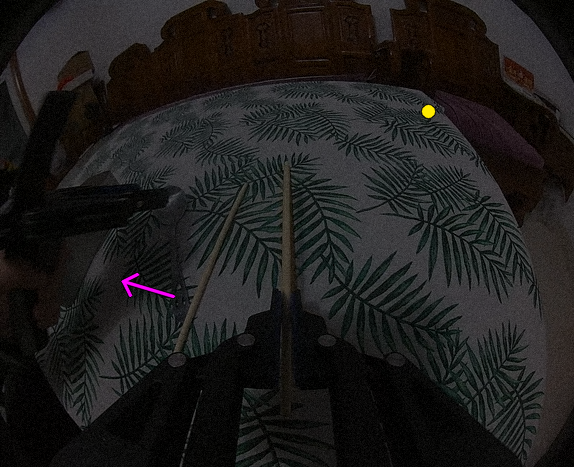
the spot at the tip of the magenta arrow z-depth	18.7cm
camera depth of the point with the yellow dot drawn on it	32.9cm
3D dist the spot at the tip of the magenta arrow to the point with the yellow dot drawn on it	58.5cm
